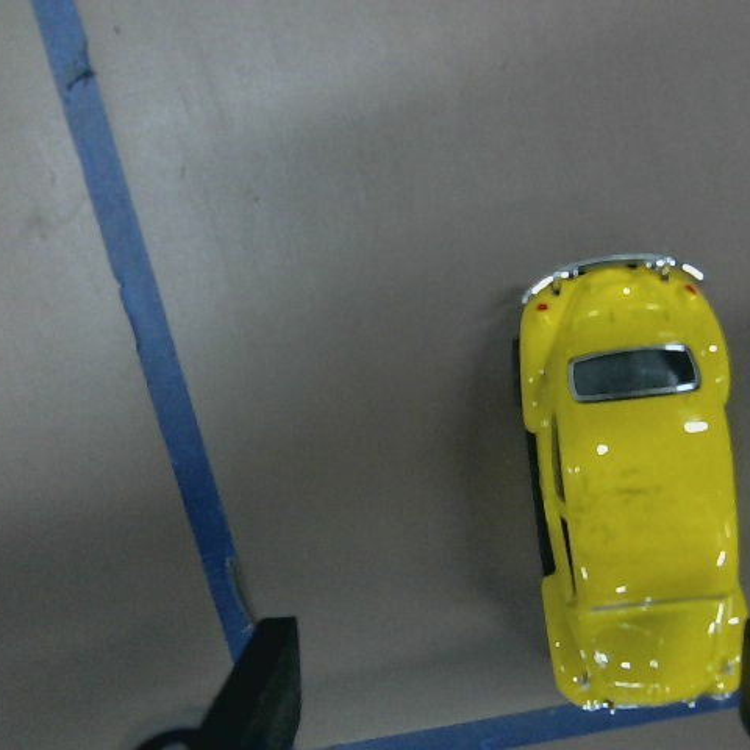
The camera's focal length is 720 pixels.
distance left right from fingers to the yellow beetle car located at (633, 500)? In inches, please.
1 in right.
